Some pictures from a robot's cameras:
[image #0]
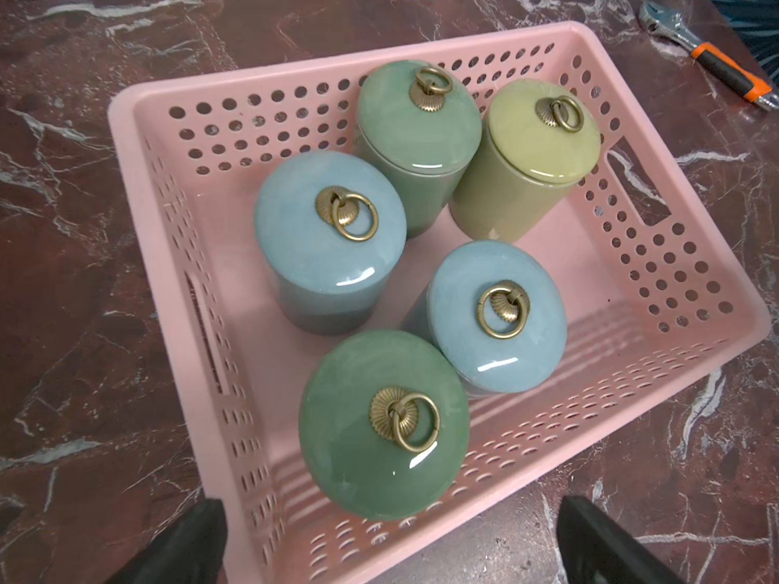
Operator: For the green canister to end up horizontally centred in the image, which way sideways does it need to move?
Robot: Left.
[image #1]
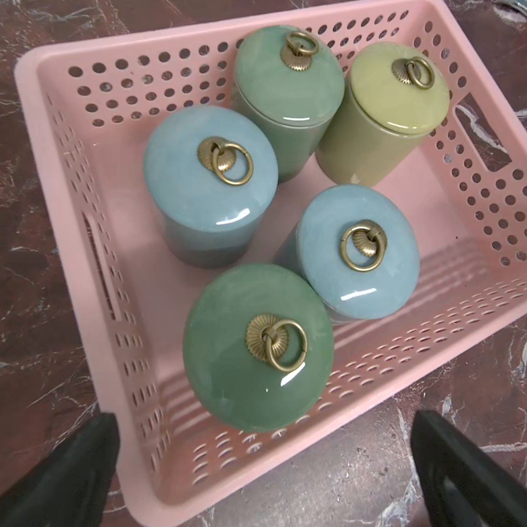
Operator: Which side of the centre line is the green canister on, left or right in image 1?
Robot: Right.
